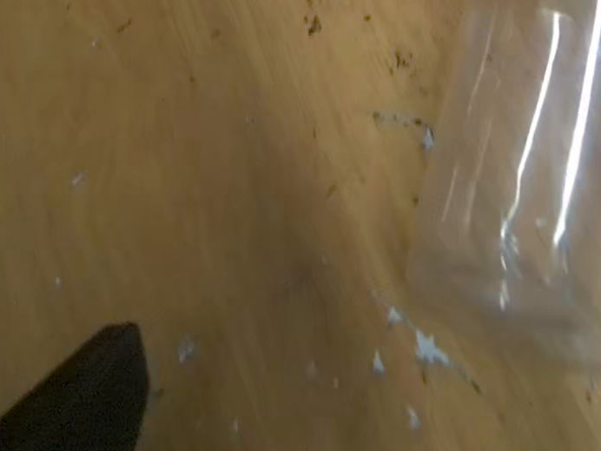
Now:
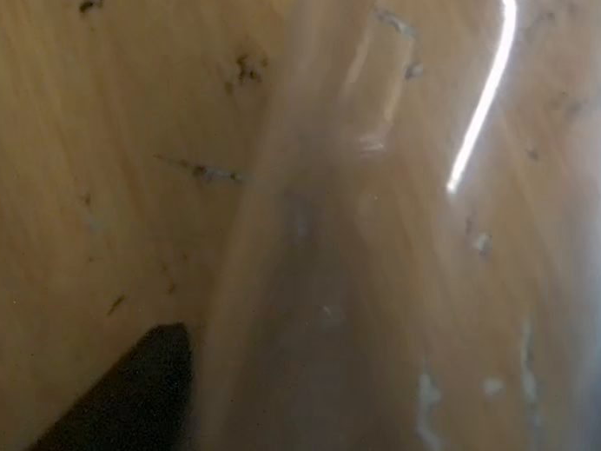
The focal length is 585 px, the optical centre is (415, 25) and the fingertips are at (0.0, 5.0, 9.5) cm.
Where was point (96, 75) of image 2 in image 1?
[318, 67]
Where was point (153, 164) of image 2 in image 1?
[350, 113]
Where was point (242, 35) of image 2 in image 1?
[398, 42]
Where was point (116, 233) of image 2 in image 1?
[330, 151]
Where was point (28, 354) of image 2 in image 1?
[281, 221]
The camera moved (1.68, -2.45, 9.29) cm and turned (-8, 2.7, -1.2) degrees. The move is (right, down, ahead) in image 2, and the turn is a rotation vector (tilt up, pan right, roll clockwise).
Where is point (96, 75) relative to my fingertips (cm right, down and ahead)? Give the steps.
Same point in image 1: (318, 67)
Lens distortion: small
With the camera's turn undone = (318, 67) rotated by (8, -2.7, 1.2) degrees = (289, -17)
Disparity in x = 289 − 96 = 193 px
Pixels from centre = 289 − 415 = -126 px
Depth = (focal length × move right − pixels from centre × move ahead) ÷ disparity = (585 × 1.68 − (-126) × 9.29) ÷ 193 = (982.8 − (-1170.54)) ÷ 193 = 2153.34 ÷ 193 = 11.2 cm
Right of the camera = (x − centre x) × depth ÷ focal length = (96 − 415) × 11.2 ÷ 585 = -6.1 cm
Down from the camera = (y − centre y) × depth ÷ focal length = (75 − 25) × 11.2 ÷ 585 = 1.0 cm
Offset = (right, down, depth) − fingertips = (-6.1, 1.0, 11.2) − (0.0, 5.0, 9.5) = (-6.1, -4.0, 1.7) cm
Would the fingertips close on that exact spot? no
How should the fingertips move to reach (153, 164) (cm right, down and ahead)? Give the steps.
Same point in image 1: (350, 113)
Lens distortion: small
With the camera's turn undone = (350, 113) rotated by (8, -2.7, 1.2) degrees = (322, 29)
Disparity in x = 322 − 153 = 169 px
Pixels from centre = 322 − 415 = -93 px
Depth = (focal length × move right − pixels from centre × move ahead) ÷ disparity = (585 × 1.68 − (-93) × 9.29) ÷ 169 = (982.8 − (-863.97)) ÷ 169 = 1846.77 ÷ 169 = 10.9 cm
Right of the camera ≈ -4.9 cm
Down from the camera ≈ 2.4 cm
Offset = (right, down, depth) − fingertips = (-4.9, 2.4, 10.9) − (0.0, 5.0, 9.5) = (-4.9, -2.6, 1.4) cm
Would the fingertips close on that exact spot? no
